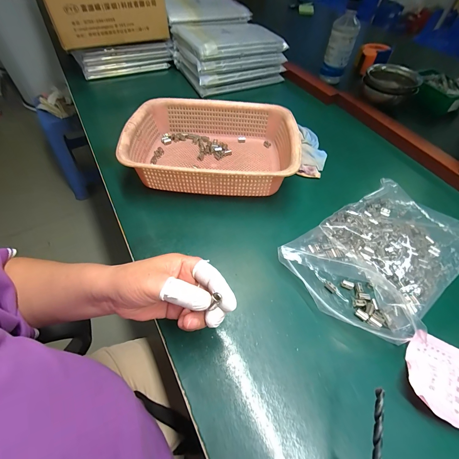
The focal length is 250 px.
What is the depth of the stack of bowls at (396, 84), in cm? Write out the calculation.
Edge pixels: (362, 82), (422, 82)
Actual span ~ 15.1 cm
Span in the image = 422 - 362 = 60 px
Distance = focal length * actual span / span in the image = 250 * 15.1 / 60 = 62.9 cm
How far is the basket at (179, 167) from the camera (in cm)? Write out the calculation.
Edge pixels: (117, 143), (300, 154)
Actual span ~ 33.7 cm
Span in the image = sqrt((300 - 117)**2 + (154 - 143)**2) = 183 px
Distance = focal length * actual span / span in the image = 250 * 33.7 / 183 = 46.0 cm
